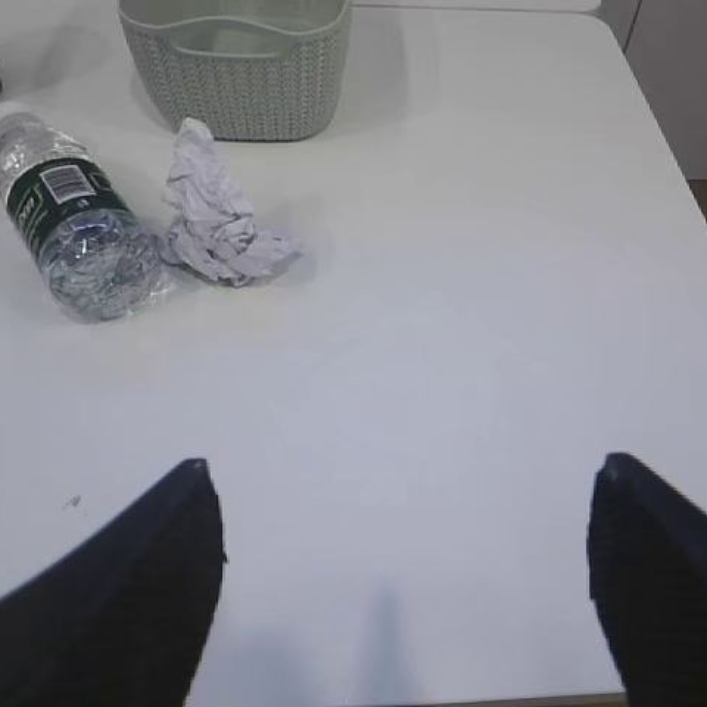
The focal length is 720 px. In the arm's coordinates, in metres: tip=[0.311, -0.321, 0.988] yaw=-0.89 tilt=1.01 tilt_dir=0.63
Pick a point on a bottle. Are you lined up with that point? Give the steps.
Bottle: pixel (69, 220)
Spot straight below the gripper: (354, 679)
Error right in the image ≈ -0.156 m
Error up in the image ≈ 0.219 m
Image right, in the arm's axes = (cos(yaw), sin(yaw)) = (cos(-0.89), sin(-0.89)) = (0.629, -0.777)
Image up, in the arm's axes = (-sin(yaw), cos(yaw)) = (0.777, 0.629)
Move = error right * image right + error up * image up = -0.156 * (0.629, -0.777) + 0.219 * (0.777, 0.629) = (0.072, 0.259) m
Goal = tip + move = (0.311, -0.321) + (0.072, 0.259) = (0.383, -0.062) m
Distance to move = sqrt(0.072^2 + 0.259^2) = 0.269 m
Lined up (within 0.02 m)? 0.269 >= 0.02, so no
